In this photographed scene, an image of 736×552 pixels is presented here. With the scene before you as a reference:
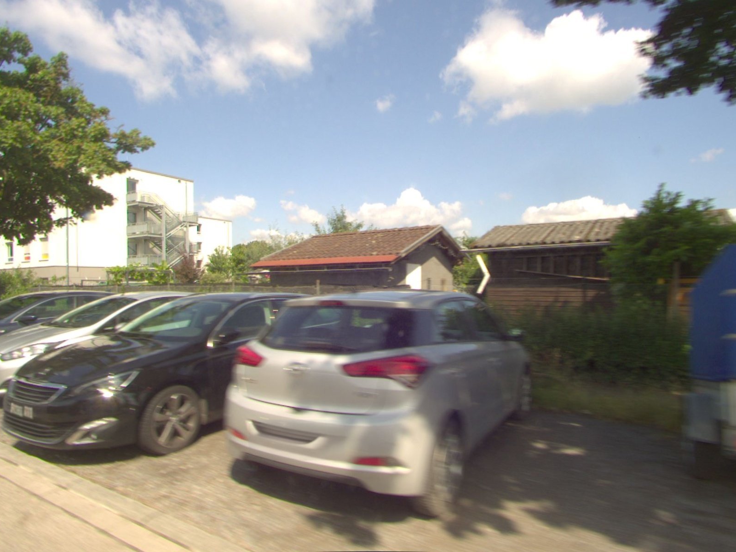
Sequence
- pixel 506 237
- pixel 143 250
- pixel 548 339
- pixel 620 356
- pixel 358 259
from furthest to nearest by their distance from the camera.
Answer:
pixel 143 250 > pixel 358 259 > pixel 506 237 > pixel 548 339 > pixel 620 356

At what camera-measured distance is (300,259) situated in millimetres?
13696

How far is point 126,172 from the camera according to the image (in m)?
10.3

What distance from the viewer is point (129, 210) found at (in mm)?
42075

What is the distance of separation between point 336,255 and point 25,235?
8.25m

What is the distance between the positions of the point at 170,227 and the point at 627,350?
141 feet

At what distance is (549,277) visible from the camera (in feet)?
33.9

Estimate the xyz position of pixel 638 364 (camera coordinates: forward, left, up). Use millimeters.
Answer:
(7113, -4291, -1352)

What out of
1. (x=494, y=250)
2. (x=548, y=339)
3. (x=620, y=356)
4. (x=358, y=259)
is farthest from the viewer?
(x=358, y=259)

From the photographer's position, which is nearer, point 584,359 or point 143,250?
point 584,359

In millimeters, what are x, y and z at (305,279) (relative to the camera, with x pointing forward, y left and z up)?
(13367, 1846, -97)

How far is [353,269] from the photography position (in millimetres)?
12429

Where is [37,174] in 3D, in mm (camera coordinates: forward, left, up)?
(10682, 7748, 2301)

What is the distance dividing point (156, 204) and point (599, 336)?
44.7 m

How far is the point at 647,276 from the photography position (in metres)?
8.09

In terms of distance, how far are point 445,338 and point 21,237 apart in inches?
524

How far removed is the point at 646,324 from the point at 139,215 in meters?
44.6

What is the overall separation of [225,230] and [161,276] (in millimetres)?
56280

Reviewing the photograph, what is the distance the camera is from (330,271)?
40.4 ft

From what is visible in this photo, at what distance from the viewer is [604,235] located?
32.1 feet

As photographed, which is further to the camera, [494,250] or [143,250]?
[143,250]

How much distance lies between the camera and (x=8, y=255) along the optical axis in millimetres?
42136

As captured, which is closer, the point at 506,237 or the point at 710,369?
the point at 710,369
